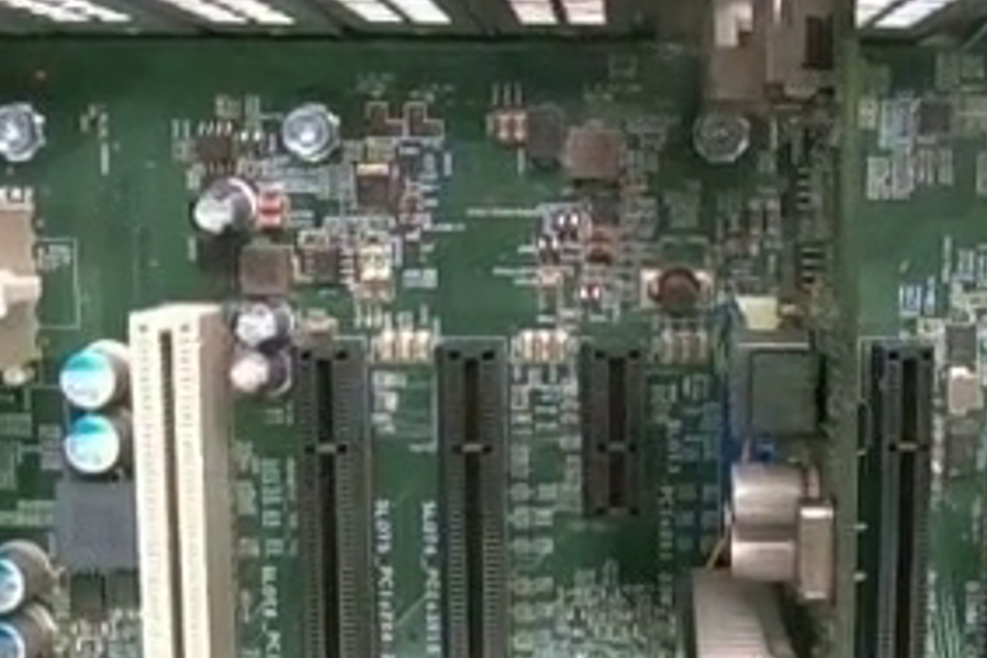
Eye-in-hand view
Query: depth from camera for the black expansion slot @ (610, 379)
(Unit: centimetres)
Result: 19.1 cm
